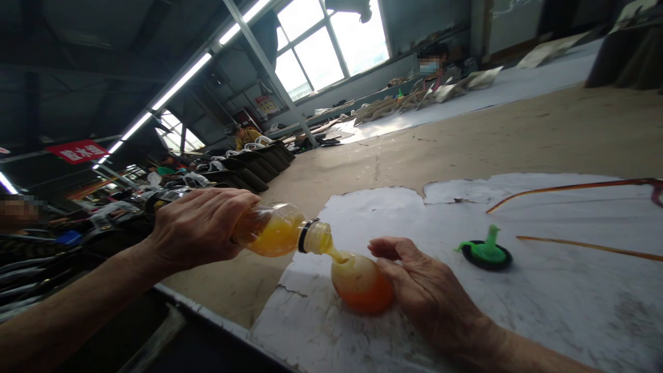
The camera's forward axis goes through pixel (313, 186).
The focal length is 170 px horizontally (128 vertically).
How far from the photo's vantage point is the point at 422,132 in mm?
627

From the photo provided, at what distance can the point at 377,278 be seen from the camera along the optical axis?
171 millimetres

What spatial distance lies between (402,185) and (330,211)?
190mm

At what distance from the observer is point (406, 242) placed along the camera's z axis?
0.570 ft

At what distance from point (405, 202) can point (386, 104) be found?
130.5 centimetres

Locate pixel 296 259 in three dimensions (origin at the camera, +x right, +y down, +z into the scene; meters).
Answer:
(-0.030, 0.174, 0.299)

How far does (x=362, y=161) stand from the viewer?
61.0 cm

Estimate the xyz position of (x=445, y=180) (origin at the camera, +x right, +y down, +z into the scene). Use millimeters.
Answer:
(277, -19, 350)

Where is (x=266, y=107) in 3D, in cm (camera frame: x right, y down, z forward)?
(-146.8, -330.9, 518.0)

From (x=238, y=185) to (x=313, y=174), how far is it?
303 mm

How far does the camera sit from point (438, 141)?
1.687ft

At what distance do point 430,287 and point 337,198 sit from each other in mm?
320

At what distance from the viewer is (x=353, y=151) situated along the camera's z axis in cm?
73.7

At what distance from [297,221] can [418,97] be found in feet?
5.16

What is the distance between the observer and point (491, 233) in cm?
16.3

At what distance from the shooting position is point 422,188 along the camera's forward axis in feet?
1.16

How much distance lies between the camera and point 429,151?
19.01 inches
